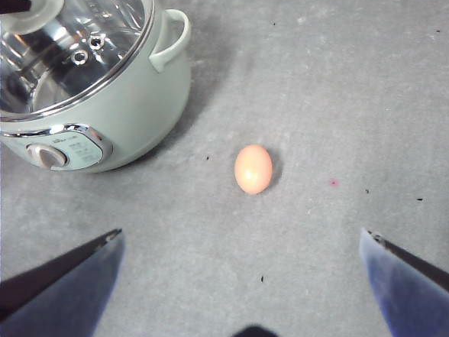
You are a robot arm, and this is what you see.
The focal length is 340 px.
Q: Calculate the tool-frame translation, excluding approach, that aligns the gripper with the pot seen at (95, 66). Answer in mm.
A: left 202 and up 37
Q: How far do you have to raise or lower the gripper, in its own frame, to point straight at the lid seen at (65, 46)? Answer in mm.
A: up 61
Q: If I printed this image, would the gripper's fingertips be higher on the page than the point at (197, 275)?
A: yes
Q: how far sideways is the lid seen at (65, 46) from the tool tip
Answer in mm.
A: left 235
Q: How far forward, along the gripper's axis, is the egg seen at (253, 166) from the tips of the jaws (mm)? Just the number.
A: 235
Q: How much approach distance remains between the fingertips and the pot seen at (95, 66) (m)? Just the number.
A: 0.36
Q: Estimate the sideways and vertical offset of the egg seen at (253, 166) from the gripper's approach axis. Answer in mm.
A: right 4 and down 58
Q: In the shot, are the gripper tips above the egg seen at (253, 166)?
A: no
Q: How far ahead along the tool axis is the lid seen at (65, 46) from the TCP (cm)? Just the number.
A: 35
